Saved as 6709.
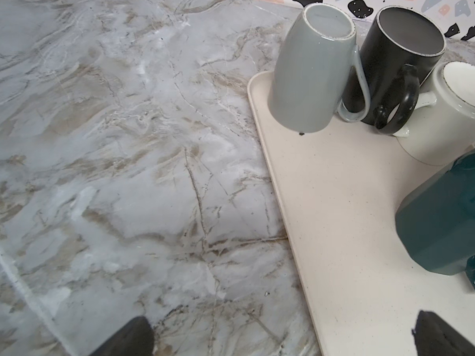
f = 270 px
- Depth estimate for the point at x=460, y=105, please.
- 22.1 cm
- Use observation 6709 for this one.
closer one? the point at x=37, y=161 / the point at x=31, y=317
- the point at x=31, y=317
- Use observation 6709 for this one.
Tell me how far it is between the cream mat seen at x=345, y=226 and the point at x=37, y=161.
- 28.4 cm
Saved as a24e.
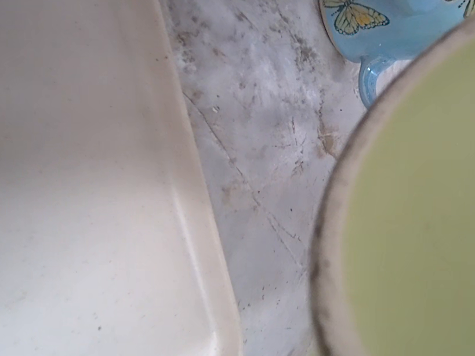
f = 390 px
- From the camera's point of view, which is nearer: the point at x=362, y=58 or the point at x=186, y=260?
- the point at x=186, y=260
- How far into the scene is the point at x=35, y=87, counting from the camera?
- 13.7 cm
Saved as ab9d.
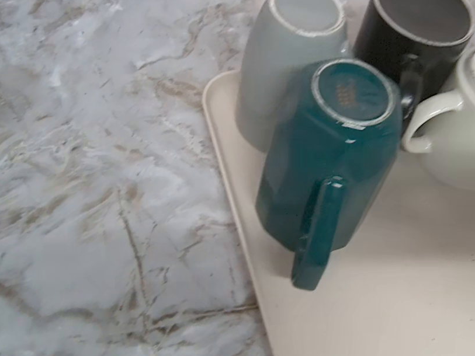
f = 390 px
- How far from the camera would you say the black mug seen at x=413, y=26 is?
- 26.9 cm
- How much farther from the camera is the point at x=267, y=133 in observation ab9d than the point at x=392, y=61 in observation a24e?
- 7.0 cm
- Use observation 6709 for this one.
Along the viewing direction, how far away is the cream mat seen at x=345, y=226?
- 24.2 cm
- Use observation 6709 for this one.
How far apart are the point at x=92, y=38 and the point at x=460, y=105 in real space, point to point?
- 41.3 cm
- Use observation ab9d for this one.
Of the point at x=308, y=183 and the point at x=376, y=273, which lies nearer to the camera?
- the point at x=308, y=183
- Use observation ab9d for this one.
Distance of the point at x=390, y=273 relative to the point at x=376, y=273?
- 1.0 cm
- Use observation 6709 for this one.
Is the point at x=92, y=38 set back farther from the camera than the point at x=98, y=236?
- yes
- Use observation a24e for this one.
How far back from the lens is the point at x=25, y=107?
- 13.5 cm
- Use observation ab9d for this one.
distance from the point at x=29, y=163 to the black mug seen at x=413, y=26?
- 29.1 cm
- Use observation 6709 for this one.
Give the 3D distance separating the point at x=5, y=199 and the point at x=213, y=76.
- 22.1 cm
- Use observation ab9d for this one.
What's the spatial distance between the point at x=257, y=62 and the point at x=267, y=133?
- 5.3 cm
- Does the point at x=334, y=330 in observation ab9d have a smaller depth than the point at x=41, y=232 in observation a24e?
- no
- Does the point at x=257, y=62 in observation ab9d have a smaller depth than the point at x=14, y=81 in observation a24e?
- no
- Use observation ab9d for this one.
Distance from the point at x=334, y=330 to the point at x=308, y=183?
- 9.9 cm
